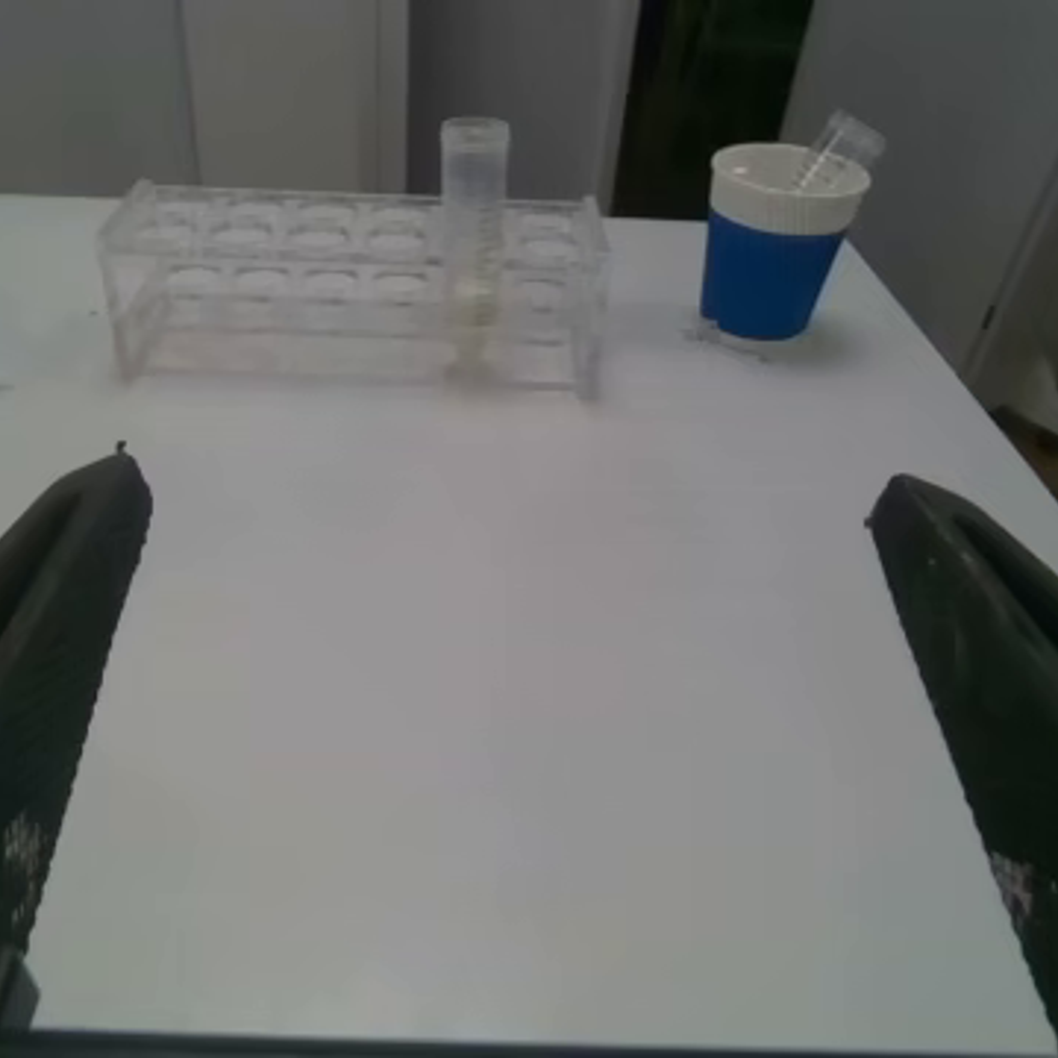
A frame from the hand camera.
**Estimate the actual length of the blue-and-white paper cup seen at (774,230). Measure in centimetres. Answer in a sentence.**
The estimate for the length of the blue-and-white paper cup seen at (774,230) is 10.3 centimetres.

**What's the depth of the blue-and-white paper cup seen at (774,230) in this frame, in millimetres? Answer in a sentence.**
The distance between the lens and the blue-and-white paper cup seen at (774,230) is 472 millimetres.

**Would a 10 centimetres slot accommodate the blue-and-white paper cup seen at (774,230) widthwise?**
Yes

